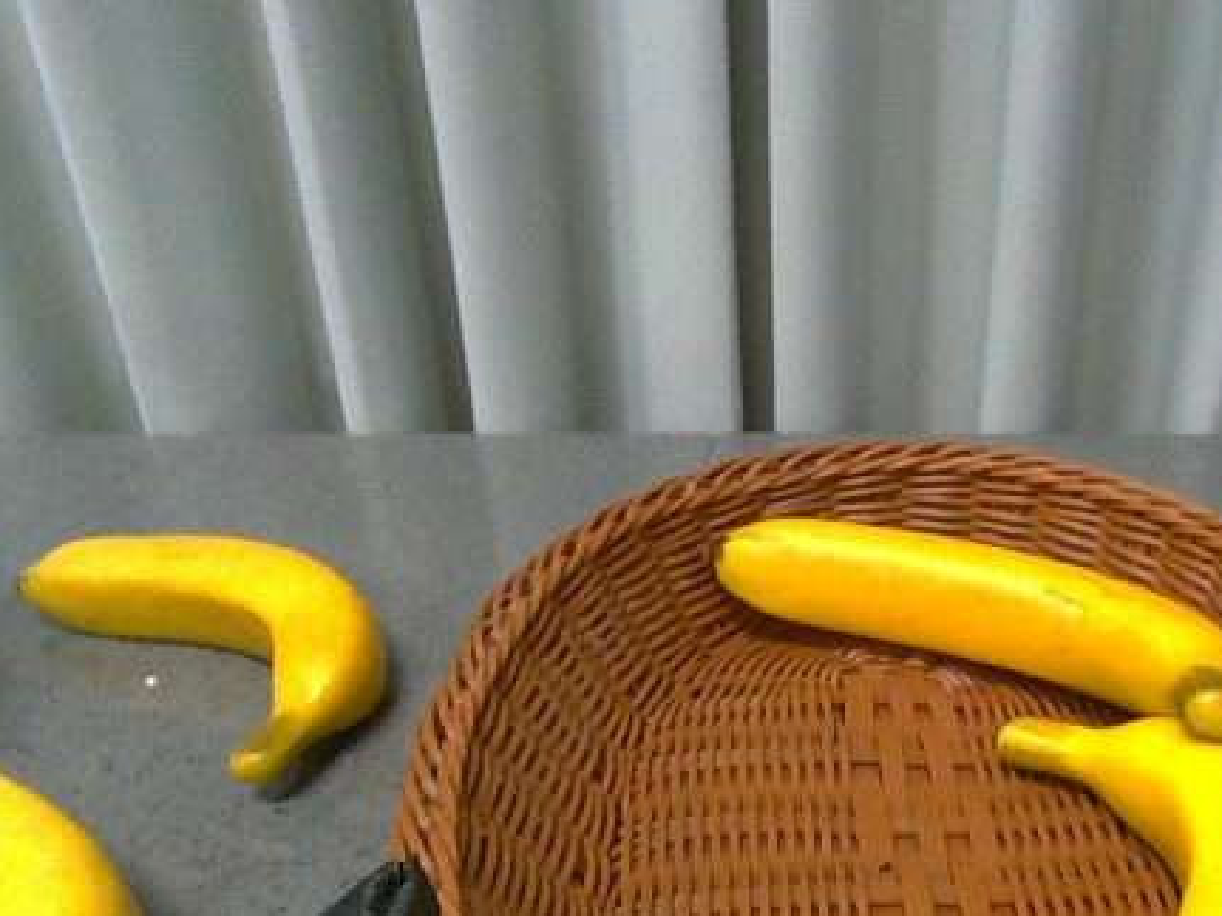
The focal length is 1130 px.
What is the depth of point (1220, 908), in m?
0.25
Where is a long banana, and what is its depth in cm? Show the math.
Pixel: (1095, 633)
Endpoints: (973, 656), (1003, 550)
Apparent span = sqrt((1003 - 973)^2 + (656 - 550)^2) = 110 px
Actual span: about 3.7 cm
Distance from the camera = focal length * actual span / apparent span = 1130 * 3.7 / 110 = 38.0 cm
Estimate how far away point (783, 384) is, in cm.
63.8
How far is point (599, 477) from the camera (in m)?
0.59
